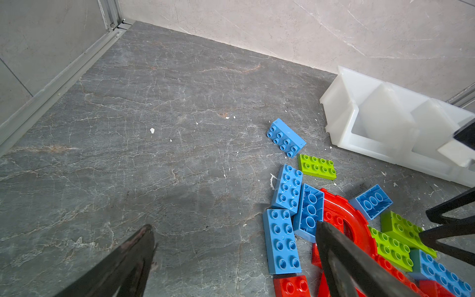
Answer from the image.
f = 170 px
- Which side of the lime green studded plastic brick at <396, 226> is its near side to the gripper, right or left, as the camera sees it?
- left
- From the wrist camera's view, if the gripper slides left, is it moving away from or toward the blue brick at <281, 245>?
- away from
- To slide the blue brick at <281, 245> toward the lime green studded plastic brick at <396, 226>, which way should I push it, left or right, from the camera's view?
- right
